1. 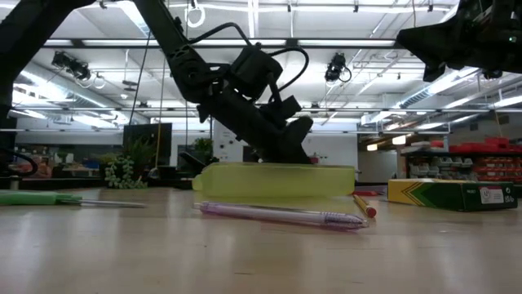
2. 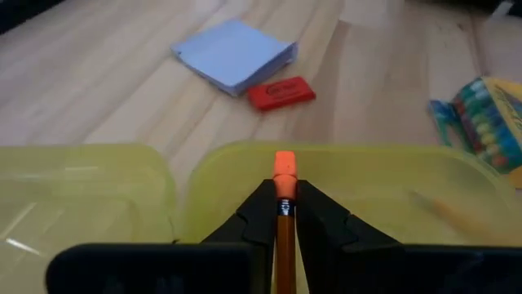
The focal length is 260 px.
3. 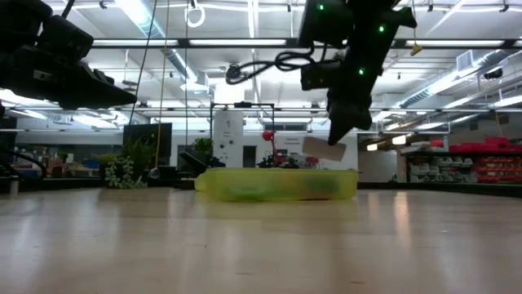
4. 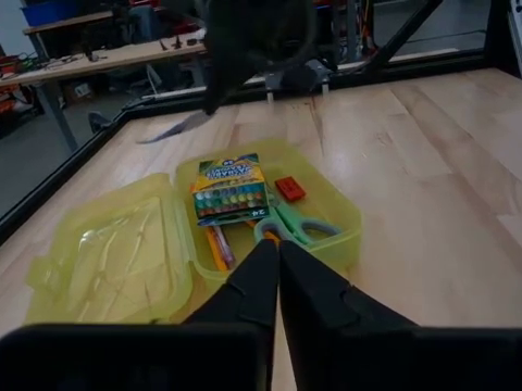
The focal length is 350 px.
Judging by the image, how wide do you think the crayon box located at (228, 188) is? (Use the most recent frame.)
0.07 m
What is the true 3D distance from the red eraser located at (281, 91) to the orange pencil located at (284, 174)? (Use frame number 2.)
0.10 m
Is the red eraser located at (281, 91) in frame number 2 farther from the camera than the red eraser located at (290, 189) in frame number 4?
no
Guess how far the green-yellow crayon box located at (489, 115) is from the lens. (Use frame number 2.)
0.17 m
